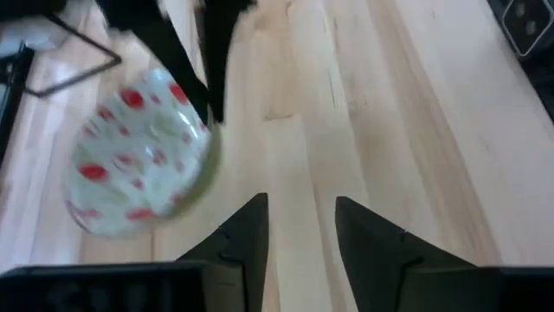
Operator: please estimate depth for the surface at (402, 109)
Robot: I'd estimate 10.6 inches.
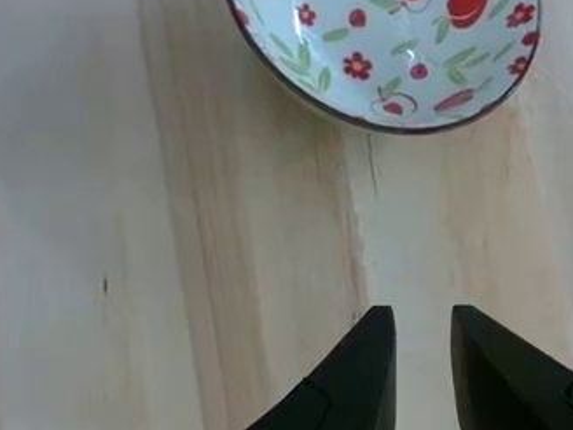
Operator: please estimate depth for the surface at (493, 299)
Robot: I'd estimate 9.3 inches.
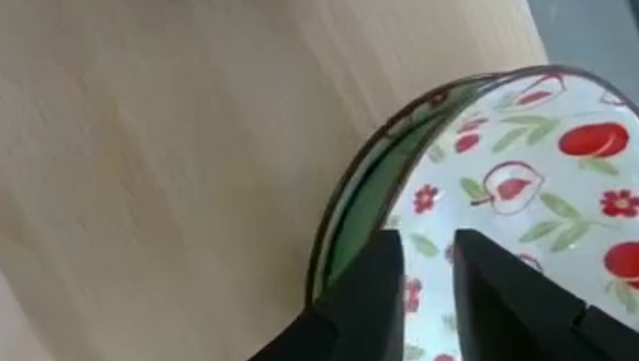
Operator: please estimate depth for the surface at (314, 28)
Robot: I'd estimate 7.9 inches.
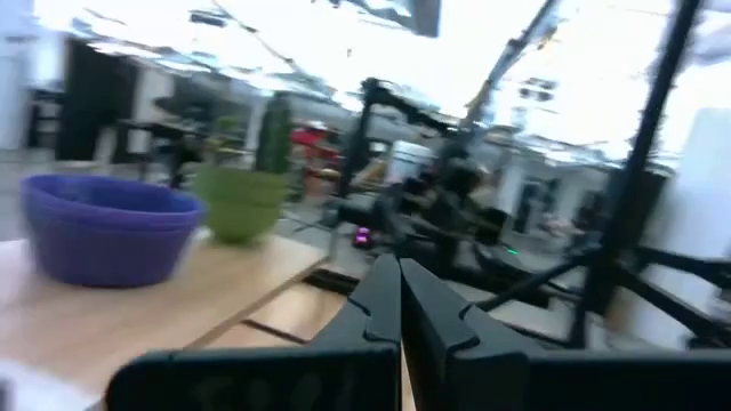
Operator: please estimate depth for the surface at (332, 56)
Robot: I'd estimate 162.7 inches.
